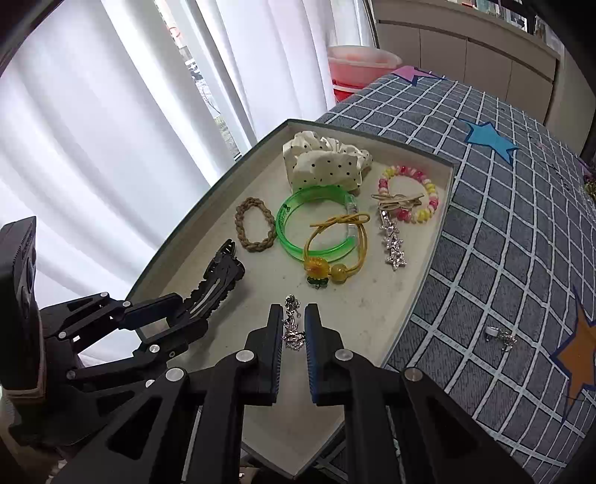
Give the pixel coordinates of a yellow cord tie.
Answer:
(335, 253)

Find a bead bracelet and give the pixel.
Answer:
(410, 194)

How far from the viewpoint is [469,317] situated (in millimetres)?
137

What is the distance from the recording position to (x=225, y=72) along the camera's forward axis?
0.459m

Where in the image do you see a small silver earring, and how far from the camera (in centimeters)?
[291, 328], 13.3 centimeters

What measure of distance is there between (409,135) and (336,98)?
0.889 metres

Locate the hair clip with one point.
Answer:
(216, 283)

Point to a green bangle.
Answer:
[313,227]

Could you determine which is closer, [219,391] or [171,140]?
[219,391]

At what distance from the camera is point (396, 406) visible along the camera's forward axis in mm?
62

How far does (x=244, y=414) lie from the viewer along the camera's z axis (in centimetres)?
14.1

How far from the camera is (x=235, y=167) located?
0.232 metres

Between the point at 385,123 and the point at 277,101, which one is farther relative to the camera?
the point at 277,101

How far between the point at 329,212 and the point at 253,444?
0.211 meters

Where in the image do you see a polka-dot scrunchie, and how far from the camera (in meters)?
(320, 164), 0.181 meters

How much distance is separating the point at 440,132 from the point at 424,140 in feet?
0.143

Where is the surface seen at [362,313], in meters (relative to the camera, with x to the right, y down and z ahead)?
(0.052, 0.044, 0.161)

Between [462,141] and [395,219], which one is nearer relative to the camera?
[395,219]

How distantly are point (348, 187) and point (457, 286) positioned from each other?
0.132 meters

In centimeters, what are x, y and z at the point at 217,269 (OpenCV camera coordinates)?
(-5.7, 1.2, 17.0)

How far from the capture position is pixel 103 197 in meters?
0.380

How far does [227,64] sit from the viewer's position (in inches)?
17.83

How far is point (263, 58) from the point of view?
0.558 metres
